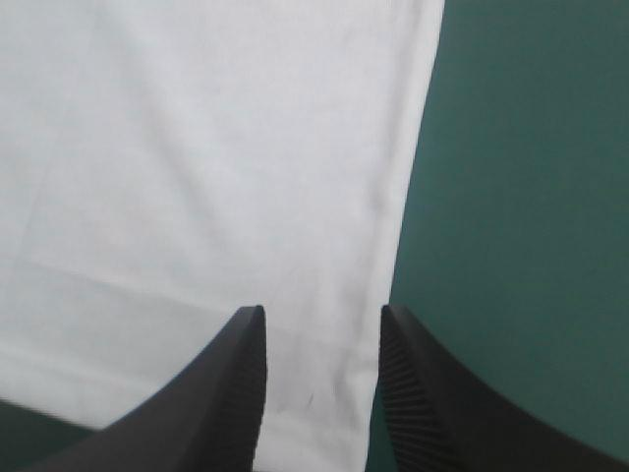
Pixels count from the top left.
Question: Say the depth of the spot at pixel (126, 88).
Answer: 9.2 in

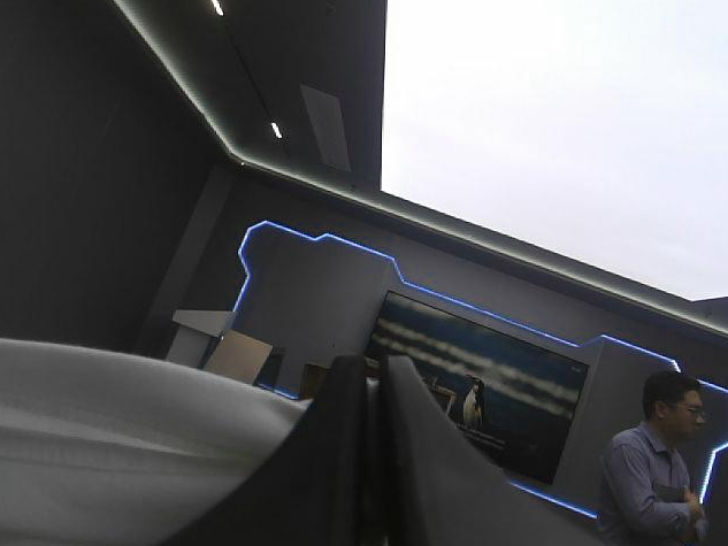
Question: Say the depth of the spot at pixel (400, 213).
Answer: 174.1 in

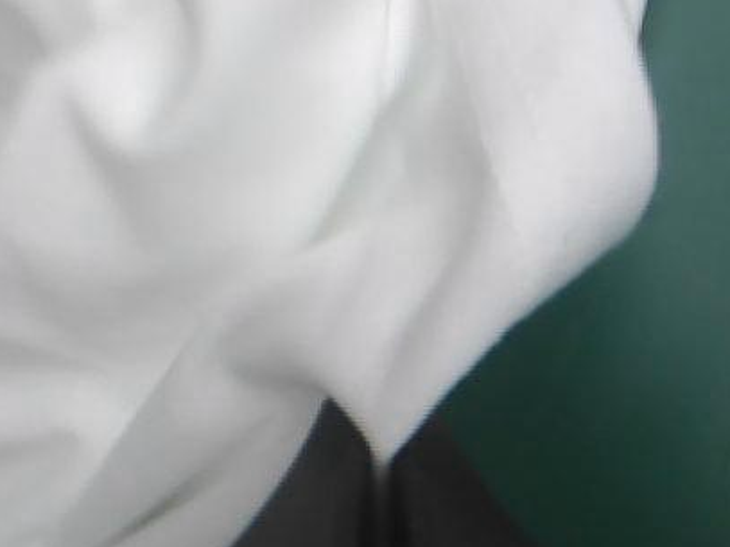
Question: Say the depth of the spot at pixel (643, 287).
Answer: 7.2 in

